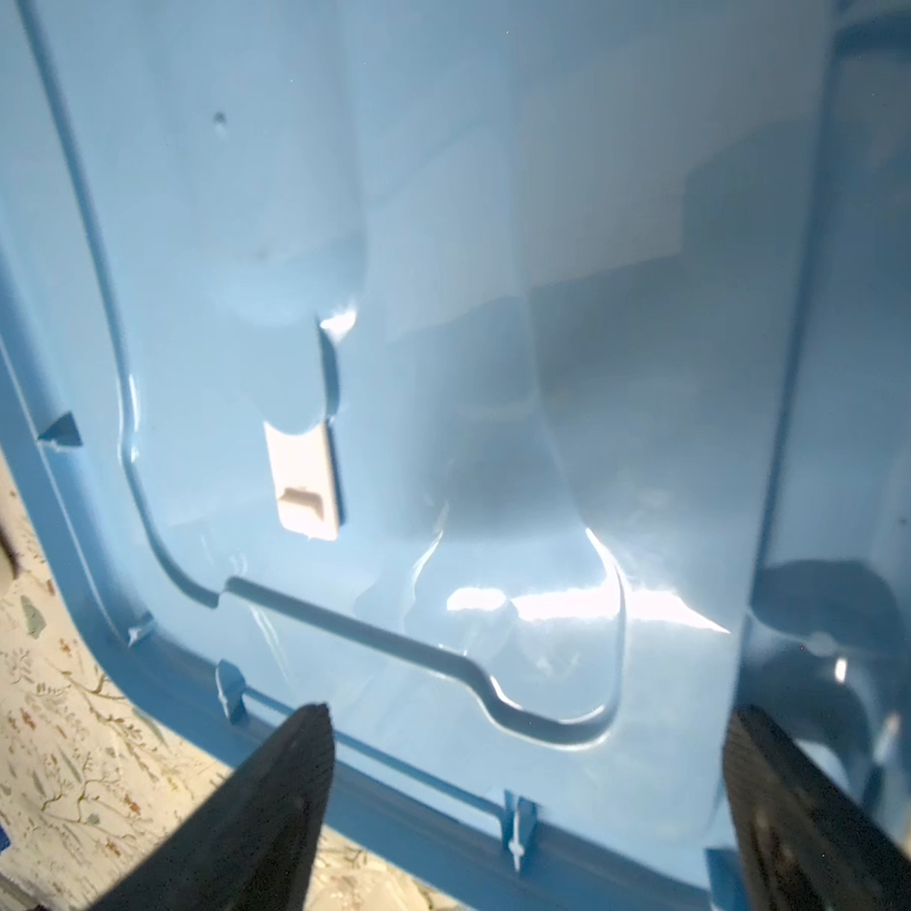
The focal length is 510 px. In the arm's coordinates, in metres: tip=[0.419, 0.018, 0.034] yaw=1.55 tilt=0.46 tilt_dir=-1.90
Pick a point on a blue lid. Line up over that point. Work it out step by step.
Blue lid: at (537, 316)
Going straight down, the gripper lands at: (559, 665)
Offset right in the image ≈ -0.003 m
Offset up in the image ≈ 0.069 m
Image right, in the arm's axes = (cos(yaw), sin(yaw)) = (cos(1.55), sin(1.55)) = (0.021, 1.000)
Image up, in the arm's axes = (-sin(yaw), cos(yaw)) = (-1.000, 0.021)
Move = offset right * image right + offset up * image up = -0.003 * (0.021, 1.000) + 0.069 * (-1.000, 0.021) = (-0.069, -0.002) m
New position = tip + move = (0.419, 0.018) + (-0.069, -0.002) = (0.350, 0.016) m
Length of the move = sqrt((-0.069)^2 + (-0.002)^2) = 0.069 m
Lined up before the move (within 0.02 m)? 0.069 >= 0.02, so no
